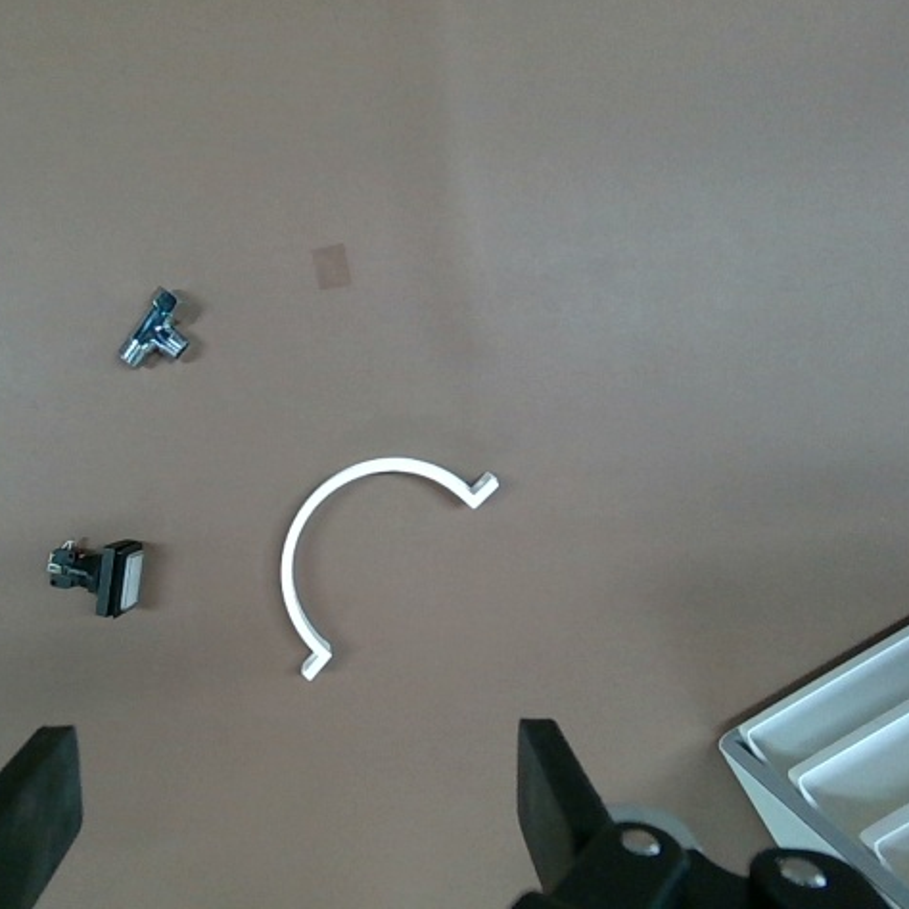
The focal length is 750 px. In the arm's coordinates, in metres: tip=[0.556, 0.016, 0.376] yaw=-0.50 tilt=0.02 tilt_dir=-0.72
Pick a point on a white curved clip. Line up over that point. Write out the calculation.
White curved clip: pixel (472, 495)
Going straight down, the gripper lands at: (325, 497)
Error right in the image ≈ 0.104 m
Error up in the image ≈ 0.000 m
Image right, in the arm's axes = (cos(yaw), sin(yaw)) = (cos(-0.50), sin(-0.50)) = (0.878, -0.479)
Image up, in the arm's axes = (-sin(yaw), cos(yaw)) = (0.479, 0.878)
Move = error right × image right + error up × image up = 0.104 × (0.878, -0.479) + 0.000 × (0.479, 0.878) = (0.091, -0.050) m
Goal = tip + move = (0.556, 0.016) + (0.091, -0.050) = (0.647, -0.034) m
Length of the move = √(0.091² + (-0.050)²) = 0.104 m
Lined up already (within 0.02 m)? 0.104 ≥ 0.02, so no
